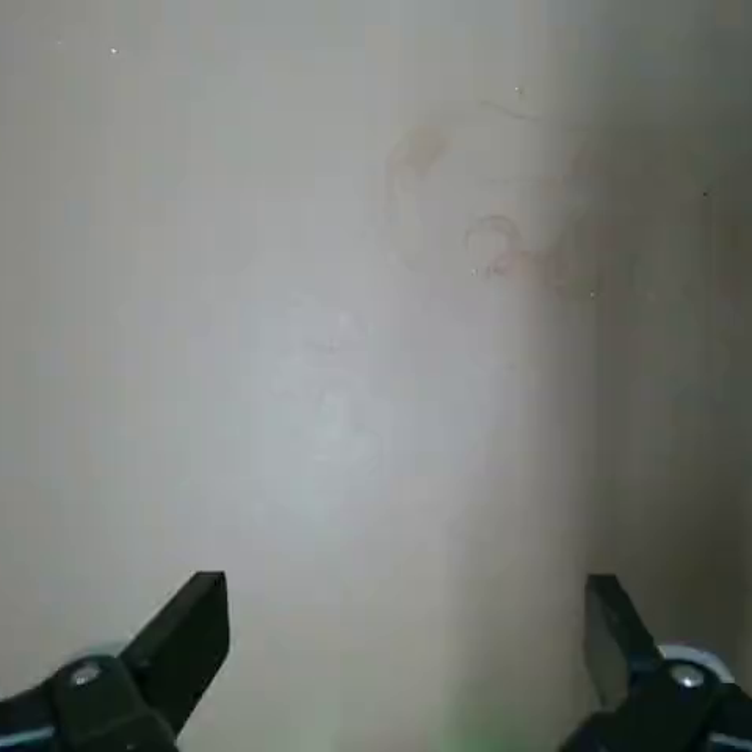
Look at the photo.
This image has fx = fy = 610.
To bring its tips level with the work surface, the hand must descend 17.0 in.
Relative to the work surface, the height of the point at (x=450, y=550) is 0.0 in.
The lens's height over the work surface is 22.6 in.
